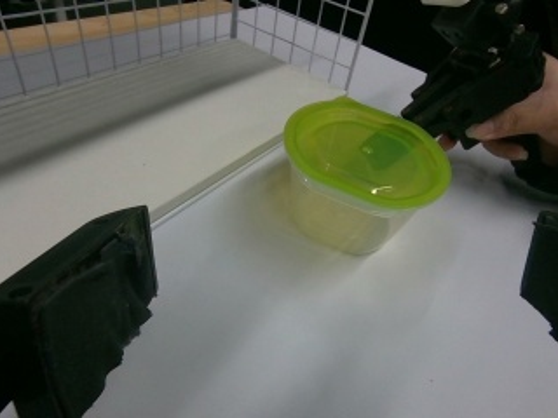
how about the tub located at 365,175, is it farther than 50 centimetres from the camera No.
how about the spot at pixel 319,114, is it farther than 12 centimetres from the camera Yes.
how about the spot at pixel 121,182, is it farther than 31 centimetres from the camera No.
how about the spot at pixel 74,324, is it farther than 9.1 centimetres from the camera No.
how about the spot at pixel 281,129, is it farther than 10 centimetres from the camera Yes.
how about the spot at pixel 452,272, is it farther than 44 centimetres from the camera No.
Farther one, the spot at pixel 157,370 or the spot at pixel 319,277? The spot at pixel 319,277.
